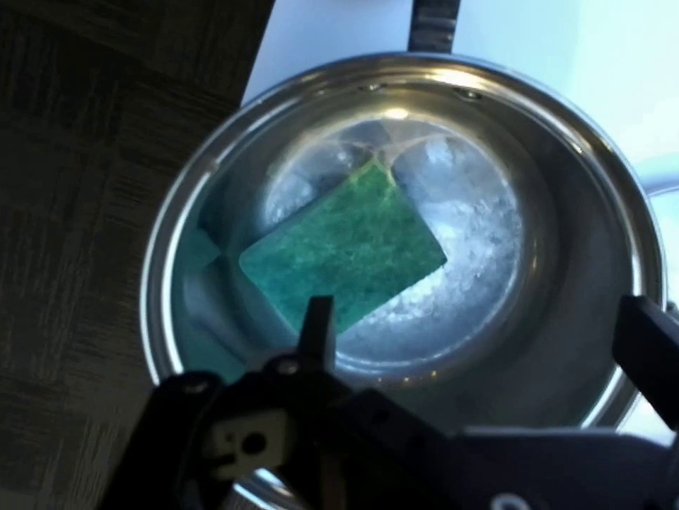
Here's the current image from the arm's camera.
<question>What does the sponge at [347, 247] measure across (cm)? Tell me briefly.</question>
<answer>Around 8.3 cm, I'd say.</answer>
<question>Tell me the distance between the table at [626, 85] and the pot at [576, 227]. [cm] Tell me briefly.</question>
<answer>About 8.4 cm, straight-line.</answer>
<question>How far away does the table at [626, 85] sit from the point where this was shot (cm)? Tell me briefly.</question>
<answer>It's 25.2 cm away.</answer>
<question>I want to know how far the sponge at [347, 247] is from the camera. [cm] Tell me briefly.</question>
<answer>The sponge at [347, 247] sits about 25.0 cm away.</answer>
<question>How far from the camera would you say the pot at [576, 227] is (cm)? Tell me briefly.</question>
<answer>The depth is 22.4 cm.</answer>
